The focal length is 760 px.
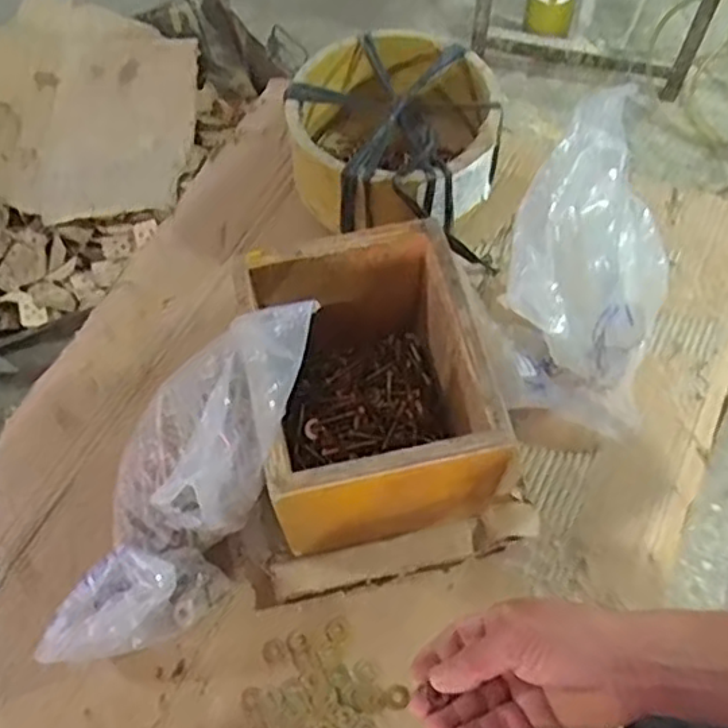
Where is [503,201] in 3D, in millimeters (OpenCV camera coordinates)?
(150, -174, 817)

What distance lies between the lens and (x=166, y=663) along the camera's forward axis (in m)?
0.63

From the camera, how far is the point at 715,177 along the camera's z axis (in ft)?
5.64

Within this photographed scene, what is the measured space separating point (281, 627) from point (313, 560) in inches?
2.39

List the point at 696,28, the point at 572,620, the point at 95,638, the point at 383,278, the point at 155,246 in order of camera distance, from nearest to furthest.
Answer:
1. the point at 572,620
2. the point at 95,638
3. the point at 383,278
4. the point at 155,246
5. the point at 696,28

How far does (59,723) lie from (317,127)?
23.99 inches

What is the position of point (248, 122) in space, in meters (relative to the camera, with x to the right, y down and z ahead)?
(-0.137, -0.289, 0.907)

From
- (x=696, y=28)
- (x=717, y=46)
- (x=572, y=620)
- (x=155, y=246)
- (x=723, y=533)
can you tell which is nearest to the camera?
(x=572, y=620)

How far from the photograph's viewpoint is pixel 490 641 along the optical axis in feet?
1.56

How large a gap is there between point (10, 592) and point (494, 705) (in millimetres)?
421

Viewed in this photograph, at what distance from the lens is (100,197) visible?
1.55 meters

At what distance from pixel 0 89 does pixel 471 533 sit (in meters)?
1.47

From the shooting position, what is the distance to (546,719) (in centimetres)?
47.9

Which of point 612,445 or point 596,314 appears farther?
point 612,445

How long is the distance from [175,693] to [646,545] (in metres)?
0.42

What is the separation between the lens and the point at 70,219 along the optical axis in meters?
1.54

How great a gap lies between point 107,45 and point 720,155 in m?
1.39

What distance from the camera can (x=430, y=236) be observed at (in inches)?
24.09

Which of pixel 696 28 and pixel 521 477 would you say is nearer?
pixel 521 477

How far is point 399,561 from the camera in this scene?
661 millimetres

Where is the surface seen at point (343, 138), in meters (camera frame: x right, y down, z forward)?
(-0.024, -0.260, 0.875)

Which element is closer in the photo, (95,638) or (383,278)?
(95,638)

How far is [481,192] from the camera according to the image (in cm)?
80.1
